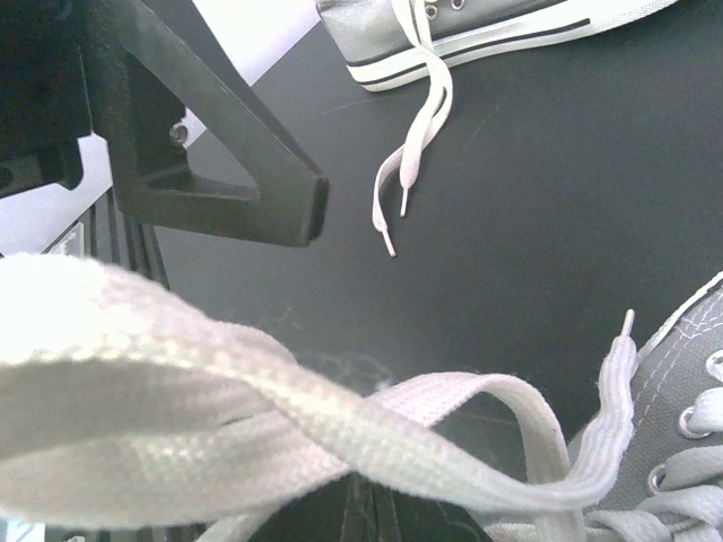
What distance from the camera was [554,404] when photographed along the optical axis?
163 millimetres

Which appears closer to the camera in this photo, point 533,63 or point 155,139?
point 155,139

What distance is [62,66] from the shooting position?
0.11 m

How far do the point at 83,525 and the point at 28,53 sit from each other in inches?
3.98

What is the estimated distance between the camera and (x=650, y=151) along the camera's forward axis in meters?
0.19

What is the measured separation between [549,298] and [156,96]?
160 mm

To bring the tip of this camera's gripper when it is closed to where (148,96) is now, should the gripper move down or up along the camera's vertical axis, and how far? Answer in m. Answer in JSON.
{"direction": "up", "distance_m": 0.076}

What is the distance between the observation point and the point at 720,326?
0.371 feet

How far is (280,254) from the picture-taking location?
297mm

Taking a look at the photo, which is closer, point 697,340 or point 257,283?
point 697,340

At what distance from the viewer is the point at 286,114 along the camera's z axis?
399mm

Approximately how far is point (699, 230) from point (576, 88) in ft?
0.36

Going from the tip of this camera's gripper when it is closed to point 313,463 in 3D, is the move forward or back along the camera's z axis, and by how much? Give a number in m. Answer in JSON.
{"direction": "back", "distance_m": 0.030}

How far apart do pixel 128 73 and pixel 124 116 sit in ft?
0.04

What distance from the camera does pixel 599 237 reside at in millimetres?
186

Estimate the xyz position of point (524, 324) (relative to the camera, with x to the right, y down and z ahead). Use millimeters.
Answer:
(70, 22, 184)

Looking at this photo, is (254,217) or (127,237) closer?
(254,217)

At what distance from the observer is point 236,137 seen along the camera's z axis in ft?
0.29

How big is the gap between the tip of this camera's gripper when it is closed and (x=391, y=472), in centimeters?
3.4

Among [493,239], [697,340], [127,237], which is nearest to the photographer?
[697,340]

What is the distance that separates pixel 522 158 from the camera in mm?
231

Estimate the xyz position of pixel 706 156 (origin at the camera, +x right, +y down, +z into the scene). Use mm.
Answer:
(144, -48, 180)

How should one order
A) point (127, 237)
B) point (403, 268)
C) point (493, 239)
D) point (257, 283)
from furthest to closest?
point (127, 237) → point (257, 283) → point (403, 268) → point (493, 239)

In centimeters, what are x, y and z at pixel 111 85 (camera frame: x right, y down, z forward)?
(-5.9, -4.5, 10.6)

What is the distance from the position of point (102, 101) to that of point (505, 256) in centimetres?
16.8

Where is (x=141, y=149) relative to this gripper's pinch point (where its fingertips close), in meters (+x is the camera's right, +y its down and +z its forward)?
(-0.058, -0.065, 0.017)

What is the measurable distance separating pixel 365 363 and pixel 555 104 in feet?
0.56
